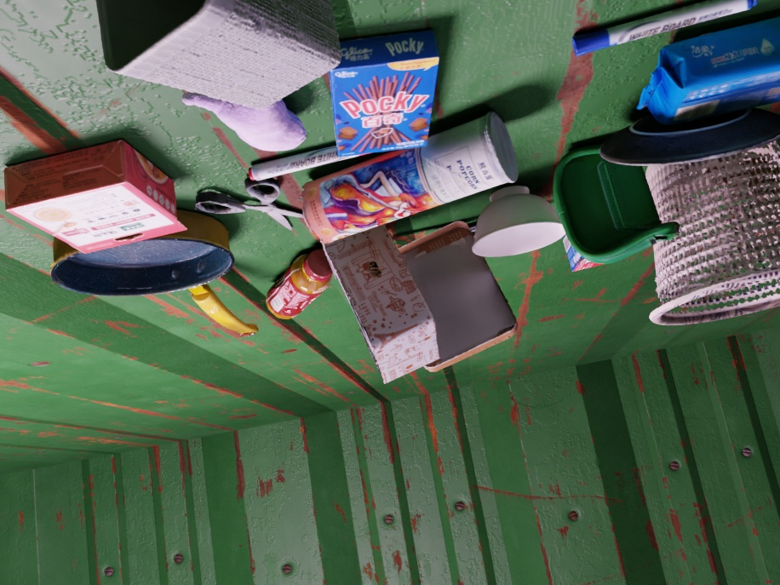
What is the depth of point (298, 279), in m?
1.058
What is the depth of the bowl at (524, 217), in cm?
96.3
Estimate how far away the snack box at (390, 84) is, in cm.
66.2
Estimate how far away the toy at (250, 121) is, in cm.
64.5
